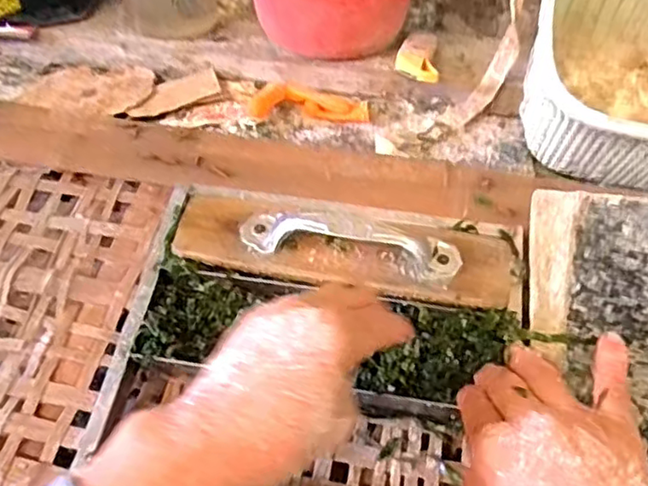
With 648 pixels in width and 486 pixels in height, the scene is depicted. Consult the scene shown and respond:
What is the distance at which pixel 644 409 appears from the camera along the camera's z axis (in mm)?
349

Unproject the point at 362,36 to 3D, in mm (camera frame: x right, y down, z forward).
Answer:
(37, -195, 594)

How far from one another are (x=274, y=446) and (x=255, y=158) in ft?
0.938

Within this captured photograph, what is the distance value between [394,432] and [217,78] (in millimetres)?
392

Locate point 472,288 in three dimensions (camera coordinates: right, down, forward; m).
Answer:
(0.095, 0.029, 0.397)

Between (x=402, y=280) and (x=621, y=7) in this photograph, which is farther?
(x=621, y=7)

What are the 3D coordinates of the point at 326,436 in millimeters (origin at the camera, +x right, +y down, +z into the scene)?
(1, 83, 271)

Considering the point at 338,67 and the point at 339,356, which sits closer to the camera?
the point at 339,356

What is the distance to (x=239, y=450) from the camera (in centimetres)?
24.9

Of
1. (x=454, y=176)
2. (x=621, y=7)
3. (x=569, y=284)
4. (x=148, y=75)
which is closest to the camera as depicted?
(x=569, y=284)

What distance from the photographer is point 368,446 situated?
1.254 feet

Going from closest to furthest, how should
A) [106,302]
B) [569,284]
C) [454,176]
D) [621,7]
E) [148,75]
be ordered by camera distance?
[569,284] → [106,302] → [454,176] → [621,7] → [148,75]

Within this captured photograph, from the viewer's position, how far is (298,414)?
0.855 ft

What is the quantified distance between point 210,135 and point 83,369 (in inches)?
8.35

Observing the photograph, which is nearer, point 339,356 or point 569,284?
point 339,356

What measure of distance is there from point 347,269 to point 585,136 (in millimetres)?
219

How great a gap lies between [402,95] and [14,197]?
0.360 m

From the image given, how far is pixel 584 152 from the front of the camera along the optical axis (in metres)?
0.502

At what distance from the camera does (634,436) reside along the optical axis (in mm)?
289

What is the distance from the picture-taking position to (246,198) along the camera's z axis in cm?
44.7

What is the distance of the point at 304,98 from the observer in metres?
0.603

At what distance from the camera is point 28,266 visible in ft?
1.486

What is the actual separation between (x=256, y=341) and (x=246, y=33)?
488mm
